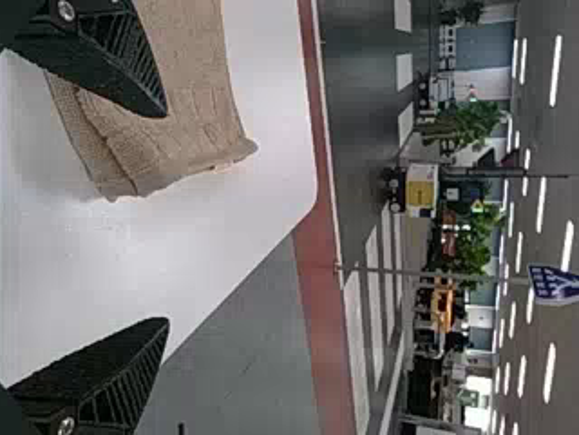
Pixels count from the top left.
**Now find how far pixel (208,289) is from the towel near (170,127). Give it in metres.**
~0.16 m

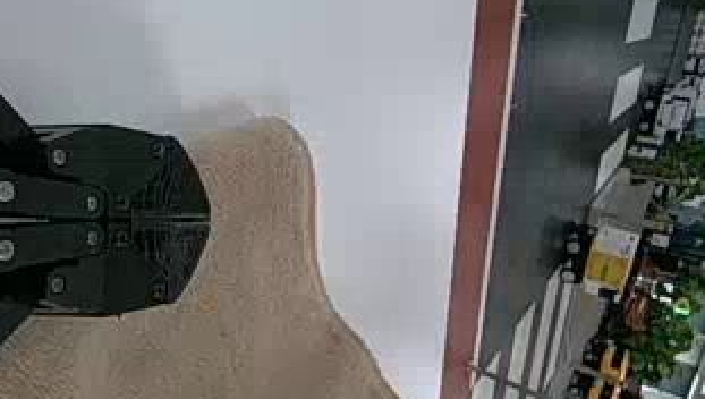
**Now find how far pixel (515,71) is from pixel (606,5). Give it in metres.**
~2.21 m

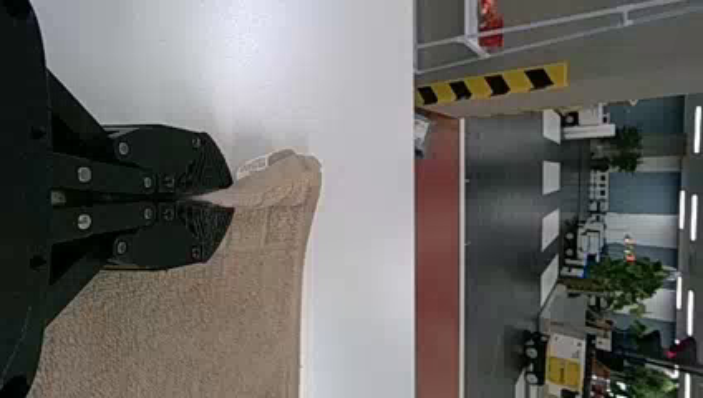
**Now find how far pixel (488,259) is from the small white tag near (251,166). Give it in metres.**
~3.62 m

